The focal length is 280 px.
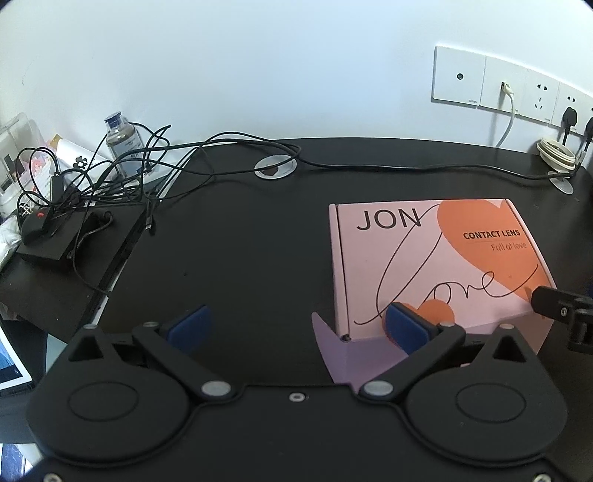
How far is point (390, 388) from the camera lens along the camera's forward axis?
5.8 centimetres

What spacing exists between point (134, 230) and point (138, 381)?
0.347 meters

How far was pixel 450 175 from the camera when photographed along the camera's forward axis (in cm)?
32.3

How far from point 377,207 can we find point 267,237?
0.123 meters

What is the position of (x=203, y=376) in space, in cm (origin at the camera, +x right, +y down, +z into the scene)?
(-2.4, 3.5, 6.3)

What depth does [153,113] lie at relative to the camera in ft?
1.410

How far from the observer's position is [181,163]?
432 mm

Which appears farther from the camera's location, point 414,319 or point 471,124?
point 471,124

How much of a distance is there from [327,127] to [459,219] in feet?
0.965

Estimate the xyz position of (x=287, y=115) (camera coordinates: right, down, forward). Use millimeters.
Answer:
(-16, -205, 416)

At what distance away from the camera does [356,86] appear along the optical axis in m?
0.365

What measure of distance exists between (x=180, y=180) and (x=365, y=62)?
1.081 feet

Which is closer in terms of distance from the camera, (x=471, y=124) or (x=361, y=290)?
(x=361, y=290)

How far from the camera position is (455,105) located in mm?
349

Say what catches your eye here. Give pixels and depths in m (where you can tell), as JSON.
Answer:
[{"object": "mouse", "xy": [35, 226]}, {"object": "small bottle", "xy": [123, 142], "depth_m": 0.428}, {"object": "black desk", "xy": [241, 252], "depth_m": 0.279}]

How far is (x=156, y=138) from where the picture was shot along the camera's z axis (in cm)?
45.9

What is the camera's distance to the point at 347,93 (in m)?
0.376

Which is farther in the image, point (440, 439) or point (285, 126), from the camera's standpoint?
point (285, 126)
